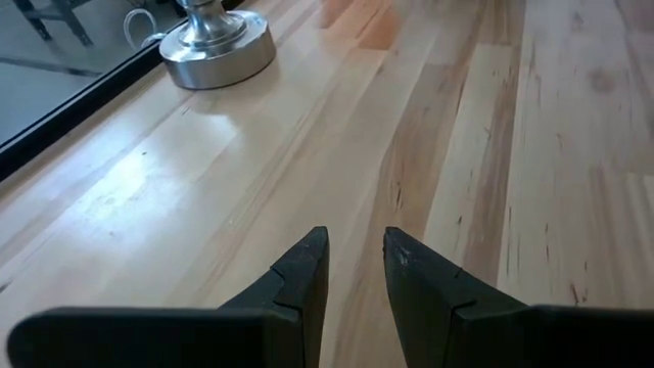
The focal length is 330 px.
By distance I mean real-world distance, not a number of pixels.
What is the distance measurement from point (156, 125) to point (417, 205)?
0.876 ft

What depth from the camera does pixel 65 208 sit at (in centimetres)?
26.8

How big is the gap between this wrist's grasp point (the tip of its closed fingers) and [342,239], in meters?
0.11

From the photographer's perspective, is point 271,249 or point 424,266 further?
point 271,249

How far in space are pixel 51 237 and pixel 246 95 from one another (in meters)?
0.21

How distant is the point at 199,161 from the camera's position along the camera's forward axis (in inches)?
11.26

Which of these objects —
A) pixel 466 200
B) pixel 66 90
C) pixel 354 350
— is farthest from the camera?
pixel 66 90

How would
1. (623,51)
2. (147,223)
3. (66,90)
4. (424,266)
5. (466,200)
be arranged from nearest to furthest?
(424,266), (466,200), (147,223), (623,51), (66,90)

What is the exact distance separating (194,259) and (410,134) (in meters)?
0.19

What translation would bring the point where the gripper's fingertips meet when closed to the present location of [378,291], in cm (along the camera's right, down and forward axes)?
(1.8, 4.1, 8.1)

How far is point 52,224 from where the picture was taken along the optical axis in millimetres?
257

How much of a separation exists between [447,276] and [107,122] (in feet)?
1.28

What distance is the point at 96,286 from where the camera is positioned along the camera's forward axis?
0.705ft

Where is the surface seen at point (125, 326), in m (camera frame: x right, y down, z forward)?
(-0.022, 0.015, 0.035)

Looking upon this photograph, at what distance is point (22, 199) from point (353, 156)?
0.28m

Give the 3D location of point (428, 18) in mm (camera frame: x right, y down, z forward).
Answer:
(126, -213, 416)

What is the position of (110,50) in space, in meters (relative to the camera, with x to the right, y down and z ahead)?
(-1.738, -1.087, 2.608)

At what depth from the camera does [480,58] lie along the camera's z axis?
34.0 centimetres

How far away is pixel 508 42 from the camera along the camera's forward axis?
355 mm

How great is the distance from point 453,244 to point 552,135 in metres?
0.13

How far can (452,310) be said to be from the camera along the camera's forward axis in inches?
2.37

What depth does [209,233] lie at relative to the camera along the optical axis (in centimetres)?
23.3

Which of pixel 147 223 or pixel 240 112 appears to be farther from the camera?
pixel 240 112

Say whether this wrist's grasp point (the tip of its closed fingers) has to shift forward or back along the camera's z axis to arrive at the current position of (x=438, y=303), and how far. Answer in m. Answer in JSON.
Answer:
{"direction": "back", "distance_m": 0.044}

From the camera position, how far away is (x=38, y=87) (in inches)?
94.38

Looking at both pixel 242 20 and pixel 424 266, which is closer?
pixel 424 266

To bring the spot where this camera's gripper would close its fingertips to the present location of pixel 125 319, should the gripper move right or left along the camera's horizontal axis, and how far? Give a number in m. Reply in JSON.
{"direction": "left", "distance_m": 0.032}
